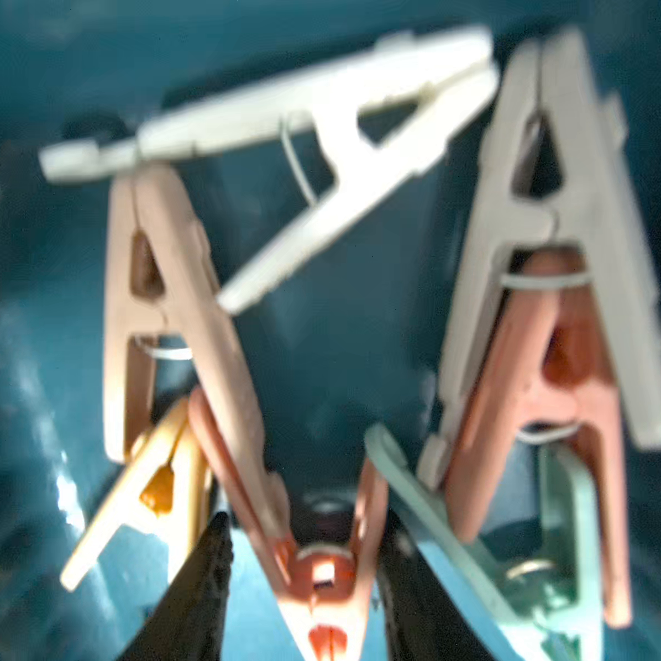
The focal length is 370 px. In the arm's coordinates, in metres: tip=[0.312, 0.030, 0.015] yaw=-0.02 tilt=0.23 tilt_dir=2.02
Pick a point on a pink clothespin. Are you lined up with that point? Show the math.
Pink clothespin: at (320, 572)
Going straight down, the gripper lands at: (295, 533)
Error right in the image ≈ 0.007 m
Error up in the image ≈ -0.006 m
Image right, in the arm's axes = (cos(yaw), sin(yaw)) = (cos(-0.02), sin(-0.02)) = (1.000, -0.020)
Image up, in the arm's axes = (-sin(yaw), cos(yaw)) = (0.020, 1.000)
Move = error right × image right + error up × image up = 0.007 × (1.000, -0.020) + (-0.006) × (0.020, 1.000) = (0.007, -0.006) m
Target = tip + move = (0.312, 0.030) + (0.007, -0.006) = (0.319, 0.024) m
Length of the move = √(0.007² + (-0.006)²) = 0.009 m
Lined up (within 0.02 m)? 0.009 < 0.02, so yes
